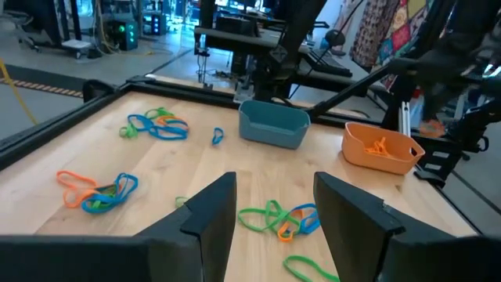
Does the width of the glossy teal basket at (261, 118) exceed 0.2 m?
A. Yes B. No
B. No
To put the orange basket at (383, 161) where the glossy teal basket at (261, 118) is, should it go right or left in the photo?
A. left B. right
A. left
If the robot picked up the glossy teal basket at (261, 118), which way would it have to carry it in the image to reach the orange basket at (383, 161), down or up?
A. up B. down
B. down
